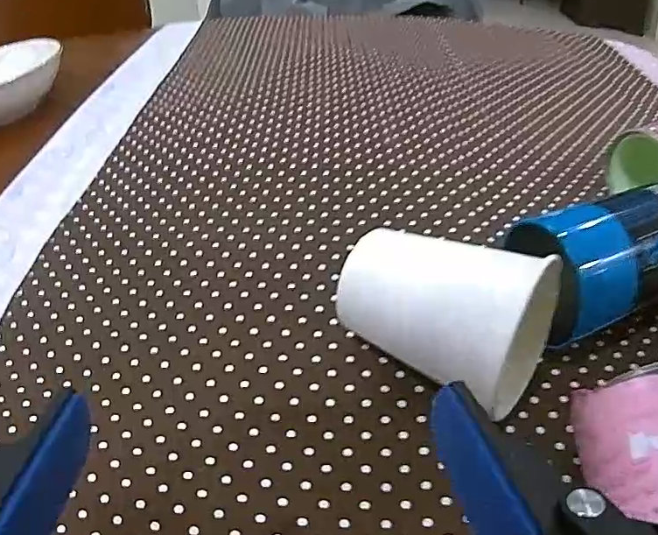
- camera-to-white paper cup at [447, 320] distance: 8.1 in.
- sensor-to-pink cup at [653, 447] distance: 6.3 in.
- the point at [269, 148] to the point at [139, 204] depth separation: 2.1 in.
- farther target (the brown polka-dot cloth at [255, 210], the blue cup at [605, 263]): The brown polka-dot cloth.
